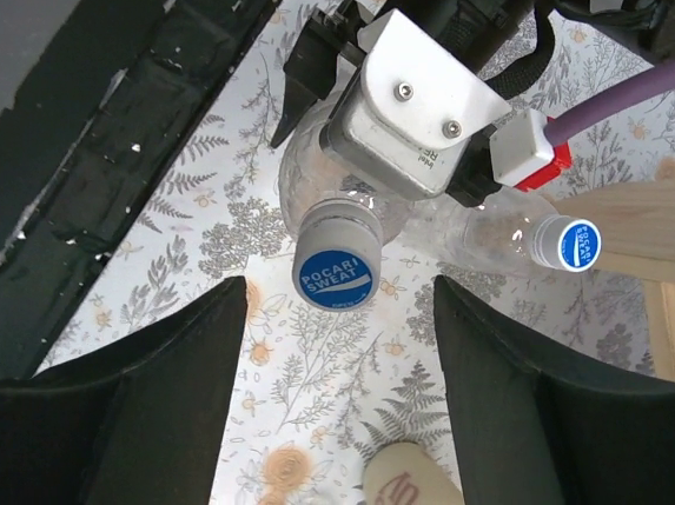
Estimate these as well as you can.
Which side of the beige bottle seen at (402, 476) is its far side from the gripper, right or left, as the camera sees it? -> Right.
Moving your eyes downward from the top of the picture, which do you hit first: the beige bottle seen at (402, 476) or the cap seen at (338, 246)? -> The cap.
